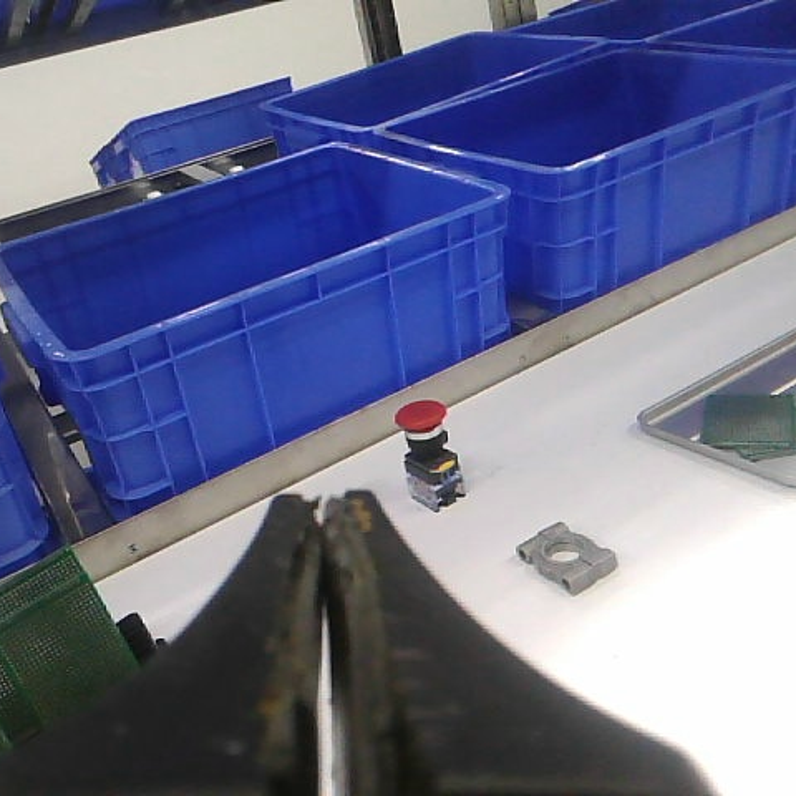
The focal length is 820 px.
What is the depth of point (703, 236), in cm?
87.4
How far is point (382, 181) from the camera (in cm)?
88.9
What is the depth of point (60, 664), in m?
0.45
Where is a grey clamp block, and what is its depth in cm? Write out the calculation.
Position in the image: (586, 563)
Endpoints: (536, 536), (600, 578)
Size in pixels = √((600 - 536)² + (578 - 536)²) = 77 px
Actual size ≈ 5.0 cm
Distance from the camera = focal length × actual size / size in pixels = 820 × 5.0 / 77 = 53.2 cm
